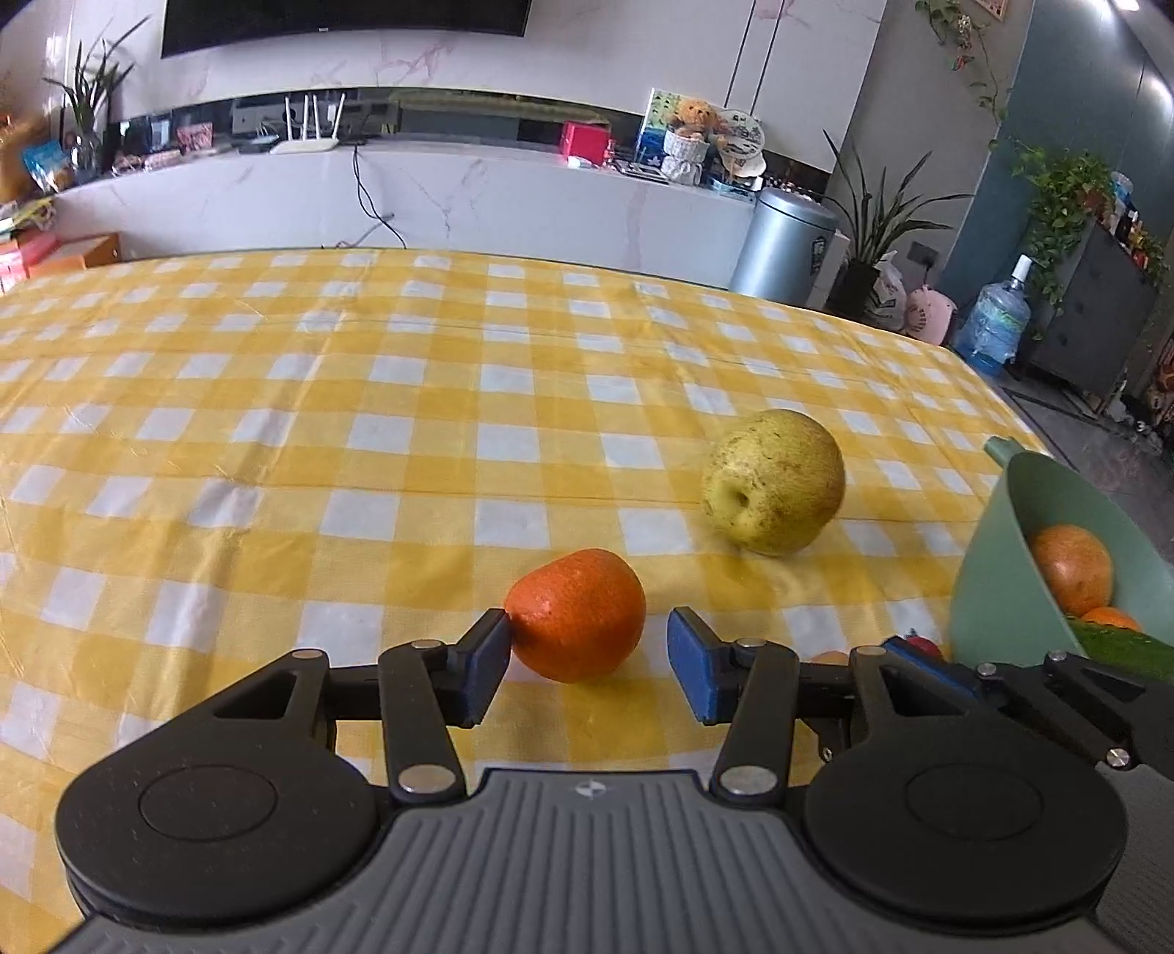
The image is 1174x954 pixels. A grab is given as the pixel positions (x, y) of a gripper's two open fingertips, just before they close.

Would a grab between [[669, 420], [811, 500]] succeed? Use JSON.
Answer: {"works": false, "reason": "finger_hits_object"}

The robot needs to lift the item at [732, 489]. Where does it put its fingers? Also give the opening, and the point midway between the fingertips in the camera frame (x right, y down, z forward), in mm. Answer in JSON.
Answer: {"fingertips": [[687, 448], [847, 541]], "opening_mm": 81, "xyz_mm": [75, 2, 223]}

